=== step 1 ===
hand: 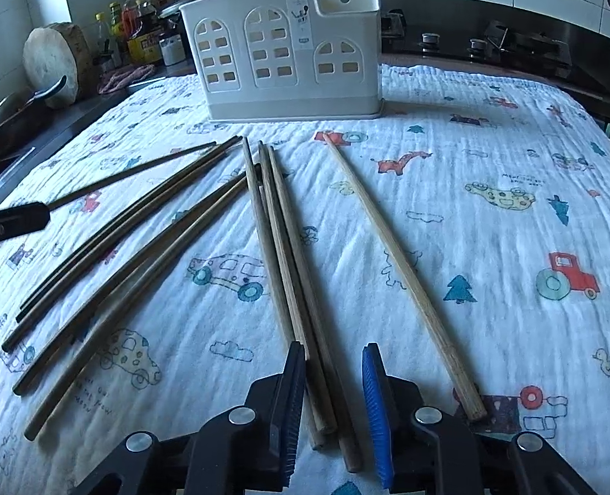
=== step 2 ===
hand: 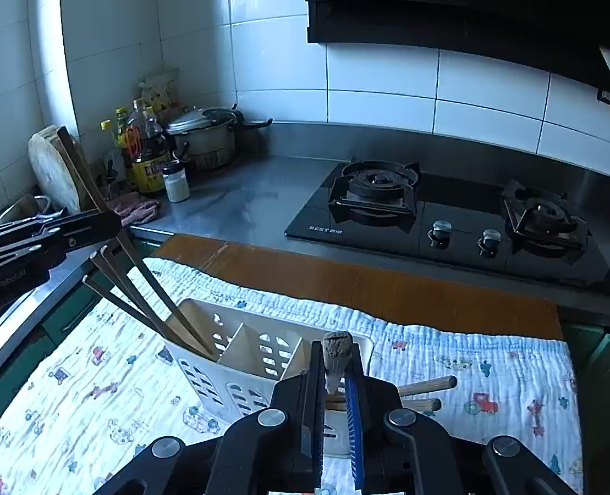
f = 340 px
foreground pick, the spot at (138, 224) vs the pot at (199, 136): spot at (138, 224)
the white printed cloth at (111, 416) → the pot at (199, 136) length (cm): 83
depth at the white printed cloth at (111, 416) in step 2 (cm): 35
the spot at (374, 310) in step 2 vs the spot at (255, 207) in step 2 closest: spot at (374, 310) in step 2
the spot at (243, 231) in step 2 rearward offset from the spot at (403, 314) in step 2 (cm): 25
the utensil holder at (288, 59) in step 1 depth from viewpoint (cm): 28
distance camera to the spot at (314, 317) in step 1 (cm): 15
